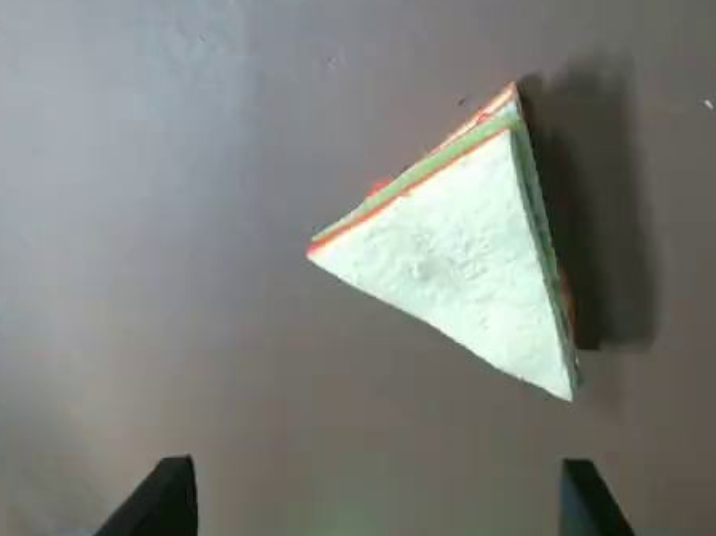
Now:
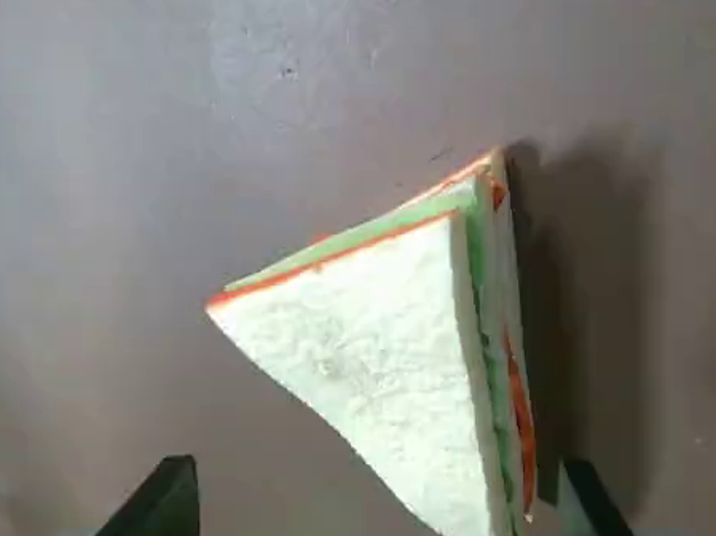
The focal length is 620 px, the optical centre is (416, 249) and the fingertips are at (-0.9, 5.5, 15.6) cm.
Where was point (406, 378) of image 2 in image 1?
[486, 259]
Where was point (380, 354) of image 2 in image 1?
[464, 247]
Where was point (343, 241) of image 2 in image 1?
[424, 168]
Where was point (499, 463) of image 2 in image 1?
[560, 310]
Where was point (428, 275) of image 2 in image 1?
[497, 174]
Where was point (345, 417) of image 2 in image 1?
[436, 308]
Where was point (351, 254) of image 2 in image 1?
[434, 175]
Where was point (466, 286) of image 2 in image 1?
[521, 179]
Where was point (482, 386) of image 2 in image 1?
[541, 252]
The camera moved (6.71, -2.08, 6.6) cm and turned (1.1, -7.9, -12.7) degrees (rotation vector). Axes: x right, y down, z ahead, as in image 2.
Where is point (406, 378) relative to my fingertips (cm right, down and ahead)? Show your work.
Match in image 1: (486, 259)
Lens distortion: small
With the camera's turn undone = (486, 259) rotated by (-1.1, 7.9, 12.7) degrees = (568, 296)
Disparity in x = 568 - 406 = 162 px
Pixels from centre = 568 - 416 = 152 px
Depth = (focal length * move right - pixels from centre * move ahead) / disparity = (620 * 6.71 - 152 * 6.6) / 162 = (4160.2 - 1003.2) / 162 = 3157 / 162 = 19.5 cm
Right of the camera = (x - centre x) * depth / focal length = (406 - 416) * 19.5 / 620 = -0.3 cm
Down from the camera = (y - centre y) * depth / focal length = (378 - 249) * 19.5 / 620 = 4.1 cm
From the fingertips = (right, down, depth) - fingertips = (-0.3, 4.1, 19.5) - (-0.9, 5.5, 15.6) = (0.6, -1.4, 3.9) cm
Between the fingers? no
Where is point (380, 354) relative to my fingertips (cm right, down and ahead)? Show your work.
Match in image 1: (464, 247)
Lens distortion: small
With the camera's turn undone = (464, 247) rotated by (-1.1, 7.9, 12.7) degrees = (549, 279)
Disparity in x = 549 - 380 = 169 px
Pixels from centre = 549 - 416 = 133 px
Depth = (focal length * move right - pixels from centre * move ahead) / disparity = (620 * 6.71 - 133 * 6.6) / 169 = (4160.2 - 877.8) / 169 = 3282.4 / 169 = 19.4 cm
Right of the camera = (x - centre x) * depth / focal length = (380 - 416) * 19.4 / 620 = -1.1 cm
Down from the camera = (y - centre y) * depth / focal length = (354 - 249) * 19.4 / 620 = 3.3 cm
From the fingertips = (right, down, depth) - fingertips = (-1.1, 3.3, 19.4) - (-0.9, 5.5, 15.6) = (-0.2, -2.2, 3.8) cm
Between the fingers? no
